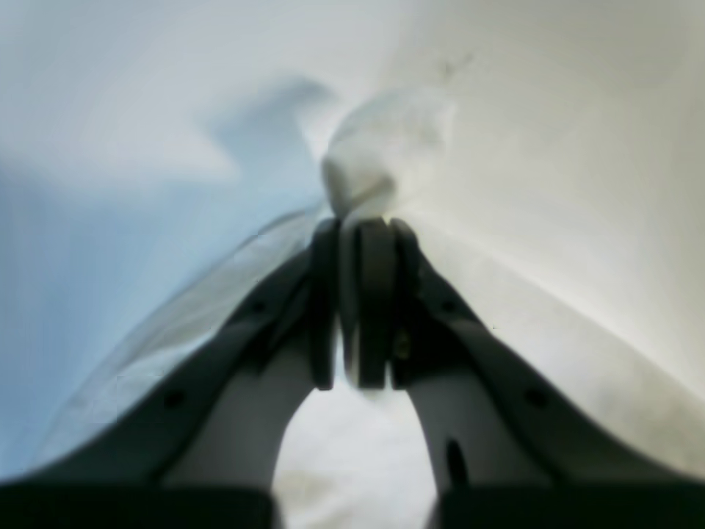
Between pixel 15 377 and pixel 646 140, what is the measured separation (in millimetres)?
230

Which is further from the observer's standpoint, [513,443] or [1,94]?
[1,94]

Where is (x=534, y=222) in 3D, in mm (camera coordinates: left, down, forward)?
(-63, -15, 137)

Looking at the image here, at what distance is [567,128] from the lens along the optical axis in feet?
0.451

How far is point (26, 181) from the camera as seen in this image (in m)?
0.131

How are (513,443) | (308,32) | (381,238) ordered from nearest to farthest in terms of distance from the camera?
(513,443), (381,238), (308,32)

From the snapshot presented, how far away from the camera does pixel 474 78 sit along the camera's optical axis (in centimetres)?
13.6

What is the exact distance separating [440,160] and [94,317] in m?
0.126

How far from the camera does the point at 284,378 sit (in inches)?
3.44

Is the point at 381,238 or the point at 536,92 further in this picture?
the point at 536,92

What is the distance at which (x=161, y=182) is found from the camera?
13.2 cm

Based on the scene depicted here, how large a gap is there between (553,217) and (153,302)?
0.139m

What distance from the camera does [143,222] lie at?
0.132 meters

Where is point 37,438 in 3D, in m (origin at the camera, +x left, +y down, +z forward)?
(0.104, 0.057, 0.132)

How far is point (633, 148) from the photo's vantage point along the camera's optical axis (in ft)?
0.455

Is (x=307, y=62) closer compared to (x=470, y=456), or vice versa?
(x=470, y=456)

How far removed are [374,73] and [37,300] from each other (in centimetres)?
13.4

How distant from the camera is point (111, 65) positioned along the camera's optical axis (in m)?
0.131

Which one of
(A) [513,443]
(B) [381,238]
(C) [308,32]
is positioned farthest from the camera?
(C) [308,32]

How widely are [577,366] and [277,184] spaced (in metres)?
0.124

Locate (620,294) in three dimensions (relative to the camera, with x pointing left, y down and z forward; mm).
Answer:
(-96, 11, 139)

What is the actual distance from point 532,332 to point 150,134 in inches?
5.80

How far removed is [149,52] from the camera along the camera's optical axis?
13.2 cm
